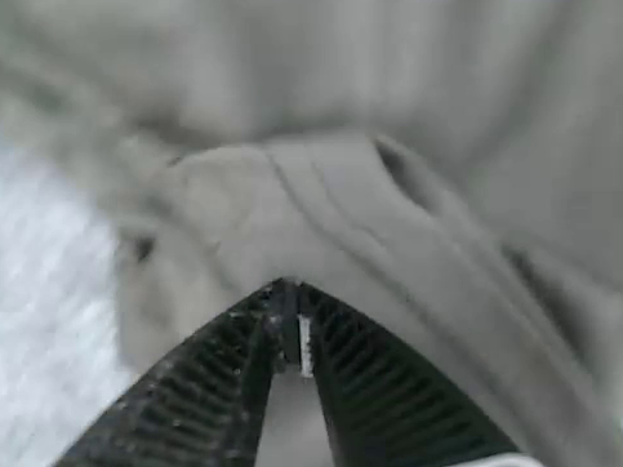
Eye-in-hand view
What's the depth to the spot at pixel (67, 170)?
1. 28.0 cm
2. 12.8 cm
2. 12.8 cm
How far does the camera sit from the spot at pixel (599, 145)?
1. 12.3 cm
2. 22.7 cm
1. 12.3 cm
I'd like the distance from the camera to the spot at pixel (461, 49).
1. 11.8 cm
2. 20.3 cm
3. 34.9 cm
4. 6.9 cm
1. 11.8 cm
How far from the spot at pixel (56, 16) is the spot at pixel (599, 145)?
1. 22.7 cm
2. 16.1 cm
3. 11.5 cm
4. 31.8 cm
3. 11.5 cm
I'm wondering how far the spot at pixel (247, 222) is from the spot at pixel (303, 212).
1.3 cm
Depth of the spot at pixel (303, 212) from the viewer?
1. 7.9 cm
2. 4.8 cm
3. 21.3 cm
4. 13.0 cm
4. 13.0 cm
